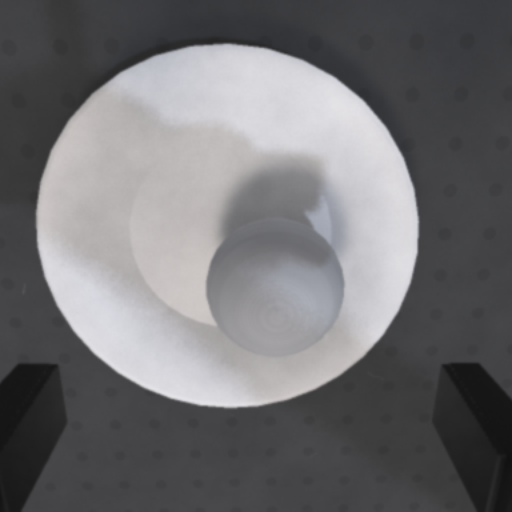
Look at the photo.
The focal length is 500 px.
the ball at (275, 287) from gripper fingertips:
3.1 inches
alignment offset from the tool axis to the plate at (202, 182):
left: 1.0 inches and up: 1.0 inches
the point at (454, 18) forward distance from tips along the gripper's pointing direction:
5.8 inches
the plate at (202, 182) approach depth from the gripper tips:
5.7 inches
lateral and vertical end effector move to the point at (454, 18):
right: 3.8 inches and up: 4.1 inches
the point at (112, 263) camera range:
10.6 inches
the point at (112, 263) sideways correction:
left: 3.0 inches
